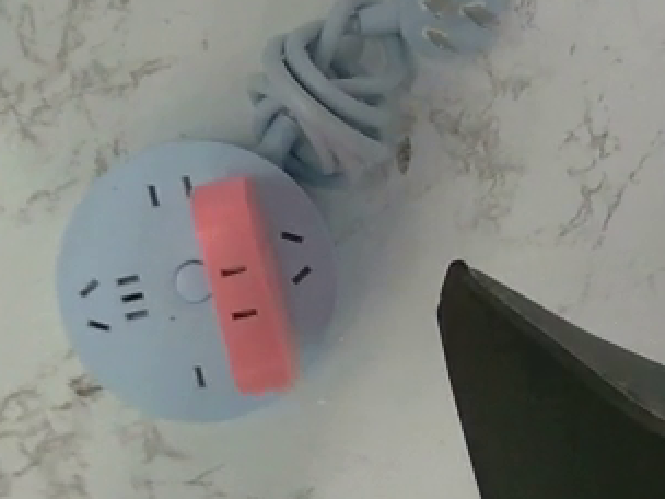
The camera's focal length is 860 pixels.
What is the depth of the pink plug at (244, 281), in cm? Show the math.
Physical size ≈ 6.1 cm
Opposite edges: (218, 182), (274, 389)
Size in pixels = √((274 − 218)² + (389 − 182)²) = 214 px
Depth = focal length × physical size ÷ size in pixels = 860 × 6.1 ÷ 214 = 24.5 cm
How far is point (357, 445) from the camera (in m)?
0.326
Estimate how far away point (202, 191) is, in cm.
25.2
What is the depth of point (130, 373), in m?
0.304
